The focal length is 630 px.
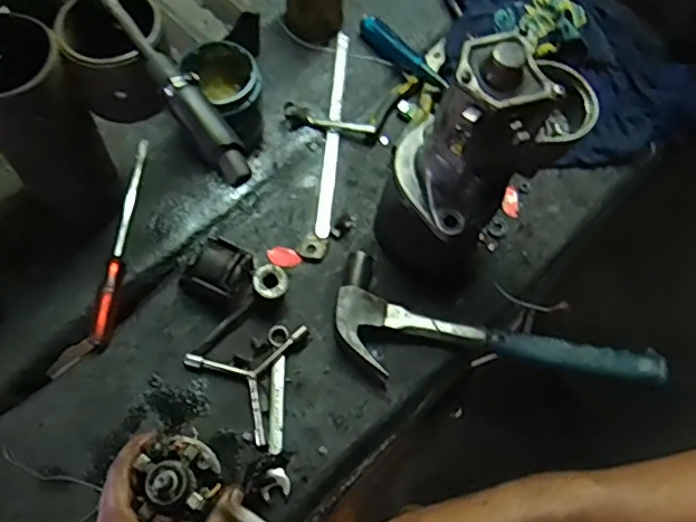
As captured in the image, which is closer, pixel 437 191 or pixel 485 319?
pixel 437 191

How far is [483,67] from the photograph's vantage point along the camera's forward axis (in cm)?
46.5

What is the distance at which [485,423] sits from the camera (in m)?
1.446

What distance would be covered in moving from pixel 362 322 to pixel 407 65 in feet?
1.101

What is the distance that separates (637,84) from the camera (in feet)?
2.504

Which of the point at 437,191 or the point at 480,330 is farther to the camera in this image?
the point at 480,330

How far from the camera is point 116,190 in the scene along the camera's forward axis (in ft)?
2.196

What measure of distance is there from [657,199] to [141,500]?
1.562 meters

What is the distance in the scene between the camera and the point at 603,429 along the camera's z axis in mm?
1414

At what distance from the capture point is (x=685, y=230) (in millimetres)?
1725

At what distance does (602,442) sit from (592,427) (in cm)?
3.8

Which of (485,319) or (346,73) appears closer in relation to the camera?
(485,319)

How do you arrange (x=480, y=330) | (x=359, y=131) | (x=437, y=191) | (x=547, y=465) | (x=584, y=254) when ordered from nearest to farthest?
1. (x=437, y=191)
2. (x=480, y=330)
3. (x=359, y=131)
4. (x=547, y=465)
5. (x=584, y=254)

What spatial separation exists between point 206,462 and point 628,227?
1.569m

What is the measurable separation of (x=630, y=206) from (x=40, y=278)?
1520 mm

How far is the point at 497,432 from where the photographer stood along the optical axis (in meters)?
1.444

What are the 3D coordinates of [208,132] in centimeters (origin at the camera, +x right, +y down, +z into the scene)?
(-10.5, -9.6, 45.9)

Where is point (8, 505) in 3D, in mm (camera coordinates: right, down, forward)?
(-316, 227, 562)

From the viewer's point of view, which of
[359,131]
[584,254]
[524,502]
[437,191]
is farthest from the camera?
[584,254]

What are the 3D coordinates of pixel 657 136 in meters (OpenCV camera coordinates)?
(0.365, -0.148, 0.773)

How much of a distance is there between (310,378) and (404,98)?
0.355m

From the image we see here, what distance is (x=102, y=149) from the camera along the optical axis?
632 millimetres

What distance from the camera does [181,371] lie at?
2.071ft
